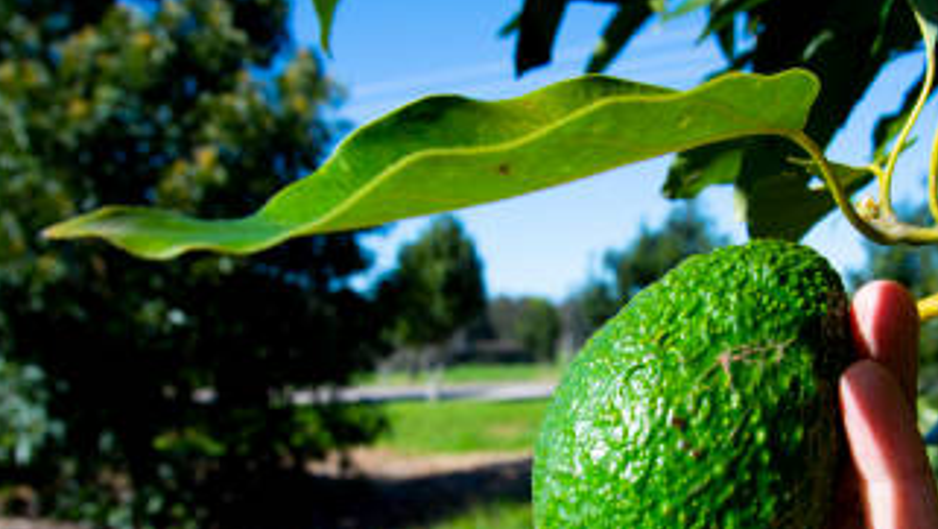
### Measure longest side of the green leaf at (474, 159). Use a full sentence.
The longest measurement of the green leaf at (474, 159) is around 0.187 meters.

